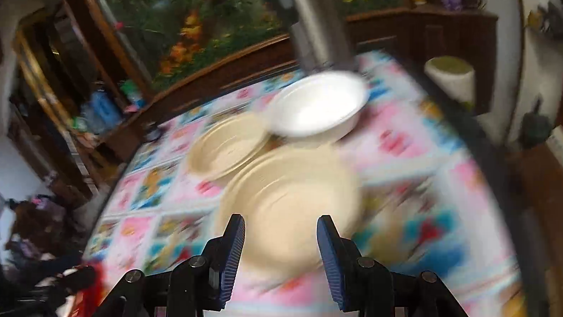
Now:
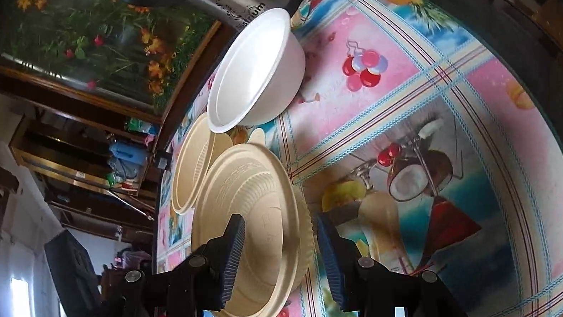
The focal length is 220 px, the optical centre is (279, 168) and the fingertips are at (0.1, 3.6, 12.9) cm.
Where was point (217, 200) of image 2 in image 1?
[252, 184]
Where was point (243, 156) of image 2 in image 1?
[296, 158]
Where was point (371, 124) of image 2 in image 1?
[389, 174]
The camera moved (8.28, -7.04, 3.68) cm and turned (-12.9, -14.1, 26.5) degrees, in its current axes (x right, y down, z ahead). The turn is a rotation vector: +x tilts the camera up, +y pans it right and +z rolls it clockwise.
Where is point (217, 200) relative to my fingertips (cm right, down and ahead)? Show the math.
In image 1: (252, 184)
Lens distortion: small
Corrected for the turn = (252, 184) rotated by (12.9, 14.1, -26.5) degrees = (303, 134)
Disparity in x = 303 - 217 = 86 px
Pixels from centre = 303 - 279 = 24 px
Depth = (focal length * move right - pixels from centre * move ahead) / disparity = (220 * 8.28 - 24 * 3.68) / 86 = (1821.6 - 88.32) / 86 = 1733.28 / 86 = 20.2 cm
Right of the camera: about -5.9 cm
Down from the camera: about 3.0 cm
Offset = (right, down, depth) - fingertips = (-5.9, 3.0, 20.2) - (0.1, 3.6, 12.9) = (-6.0, -0.6, 7.3) cm
Is that point where the fingertips would close? no
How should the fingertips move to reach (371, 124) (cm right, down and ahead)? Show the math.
In image 1: (389, 174)
Lens distortion: too large to triangulate
Depth by eye: about 12.6 cm
Right of the camera: about 5.7 cm
Down from the camera: about -2.7 cm
Offset = (right, down, depth) - fingertips = (5.7, -2.7, 12.6) - (0.1, 3.6, 12.9) = (5.6, -6.3, -0.3) cm
Is that point where the fingertips would close? no
